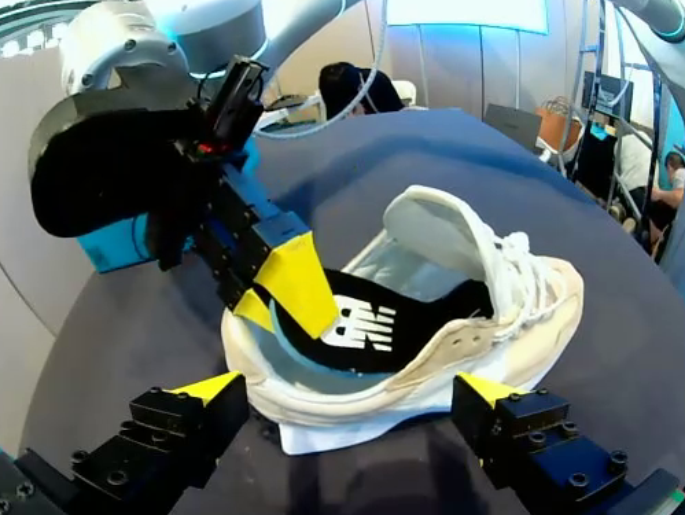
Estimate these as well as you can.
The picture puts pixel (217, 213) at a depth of 0.12 metres.
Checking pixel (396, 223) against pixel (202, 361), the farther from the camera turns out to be pixel (202, 361).
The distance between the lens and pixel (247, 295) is 0.12 metres.
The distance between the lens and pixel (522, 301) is 0.14 metres.
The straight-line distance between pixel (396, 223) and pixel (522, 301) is 0.09 metres.
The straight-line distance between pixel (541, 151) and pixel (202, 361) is 1.77 metres.
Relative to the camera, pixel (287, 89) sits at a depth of 2.09 metres.
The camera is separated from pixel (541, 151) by 1.28 metres.
